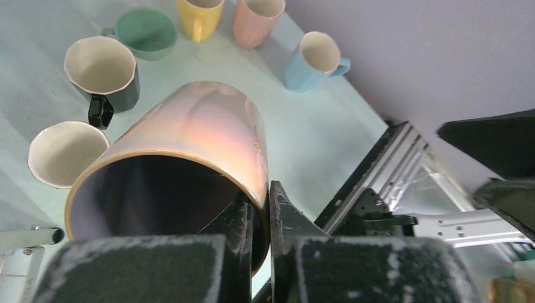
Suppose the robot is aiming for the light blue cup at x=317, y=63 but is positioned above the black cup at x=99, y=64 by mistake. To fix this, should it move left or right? right
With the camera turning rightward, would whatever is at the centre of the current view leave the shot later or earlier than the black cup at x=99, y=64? later
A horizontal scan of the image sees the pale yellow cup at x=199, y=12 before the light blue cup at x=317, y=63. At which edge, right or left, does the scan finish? right
